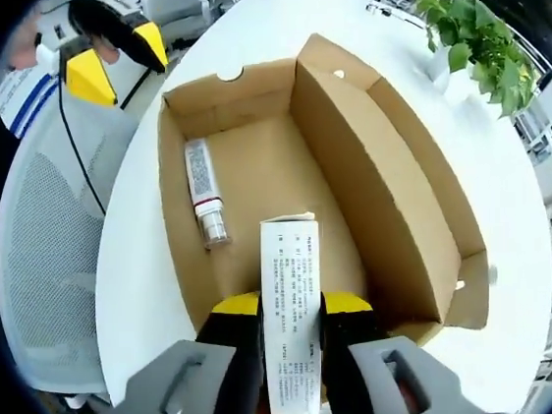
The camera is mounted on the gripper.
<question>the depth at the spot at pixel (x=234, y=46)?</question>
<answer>13.8 in.</answer>
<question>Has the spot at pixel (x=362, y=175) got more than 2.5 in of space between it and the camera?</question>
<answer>Yes.</answer>
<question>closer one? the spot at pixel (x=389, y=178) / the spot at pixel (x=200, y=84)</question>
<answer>The spot at pixel (x=389, y=178).</answer>
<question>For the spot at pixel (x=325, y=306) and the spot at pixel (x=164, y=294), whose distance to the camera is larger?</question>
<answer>The spot at pixel (x=164, y=294).</answer>
